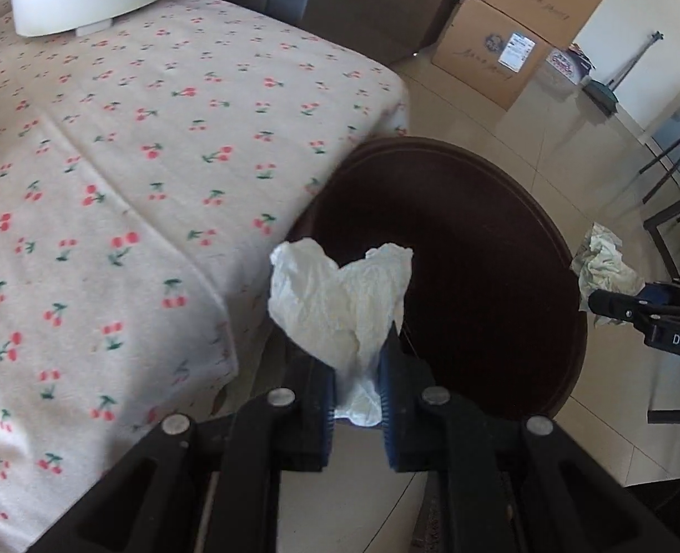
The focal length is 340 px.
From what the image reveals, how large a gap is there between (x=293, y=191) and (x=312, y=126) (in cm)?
5.9

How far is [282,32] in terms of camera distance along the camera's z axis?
0.27 meters

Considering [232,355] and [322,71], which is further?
[322,71]

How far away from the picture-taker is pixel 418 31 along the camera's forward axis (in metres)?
0.78

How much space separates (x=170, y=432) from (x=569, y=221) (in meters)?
1.01

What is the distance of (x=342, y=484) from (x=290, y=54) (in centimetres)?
50.3

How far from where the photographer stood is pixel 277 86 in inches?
8.80

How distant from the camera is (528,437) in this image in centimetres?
6.2

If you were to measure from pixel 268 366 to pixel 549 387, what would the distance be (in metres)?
0.34

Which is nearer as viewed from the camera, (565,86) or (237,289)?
(237,289)

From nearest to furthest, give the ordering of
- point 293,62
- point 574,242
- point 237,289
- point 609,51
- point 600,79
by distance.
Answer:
1. point 237,289
2. point 293,62
3. point 574,242
4. point 609,51
5. point 600,79

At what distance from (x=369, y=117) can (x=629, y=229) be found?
4.227 ft

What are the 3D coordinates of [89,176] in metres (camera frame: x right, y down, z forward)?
(-0.142, -0.052, 0.148)

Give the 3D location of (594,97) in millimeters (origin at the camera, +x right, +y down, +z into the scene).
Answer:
(1694, -1158, 1567)

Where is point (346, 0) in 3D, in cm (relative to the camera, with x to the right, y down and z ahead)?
(0.5, -44.3, 42.1)

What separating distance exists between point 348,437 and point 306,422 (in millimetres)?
406

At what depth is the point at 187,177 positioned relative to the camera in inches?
6.46

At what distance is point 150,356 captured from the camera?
12.2 centimetres

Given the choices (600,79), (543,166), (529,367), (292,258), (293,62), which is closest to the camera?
(292,258)

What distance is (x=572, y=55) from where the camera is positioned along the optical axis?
1470 millimetres

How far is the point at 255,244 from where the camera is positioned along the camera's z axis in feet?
0.53

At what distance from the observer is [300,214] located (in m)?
0.19

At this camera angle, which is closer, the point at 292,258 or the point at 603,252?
the point at 292,258
